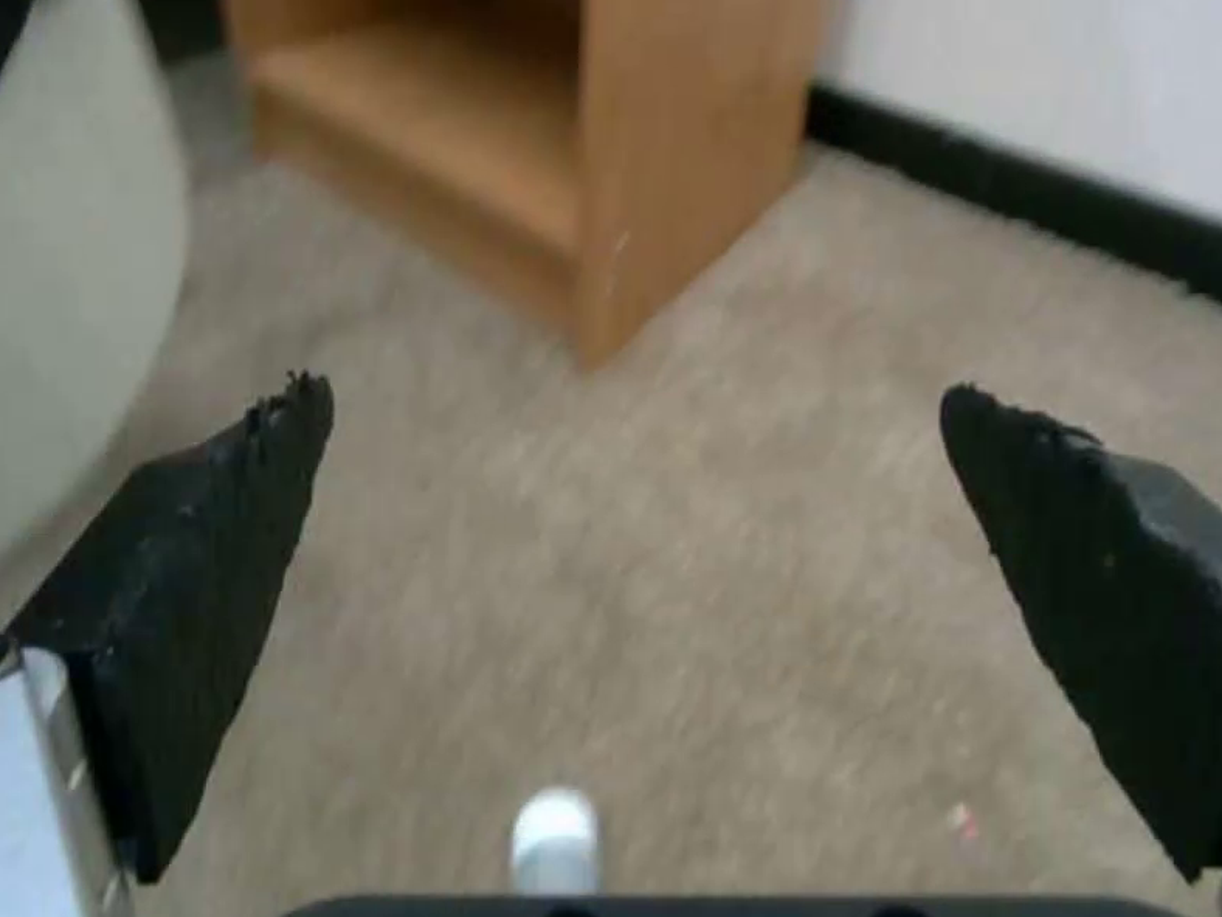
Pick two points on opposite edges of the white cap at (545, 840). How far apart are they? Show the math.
Actual size ≈ 3.4 cm
Opposite edges: (510, 840), (599, 840)
Apparent size = 599 - 510 = 89 px
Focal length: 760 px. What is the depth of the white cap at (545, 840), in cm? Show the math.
Depth = focal length · actual size / apparent size = 760 · 3.4 / 89 = 29.0 cm
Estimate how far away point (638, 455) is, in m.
0.45
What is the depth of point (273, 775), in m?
0.31
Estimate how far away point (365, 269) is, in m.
0.56
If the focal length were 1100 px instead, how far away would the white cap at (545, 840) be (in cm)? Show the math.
Depth = focal length · actual size / apparent size = 1100 · 3.4 / 89 = 42.0 cm
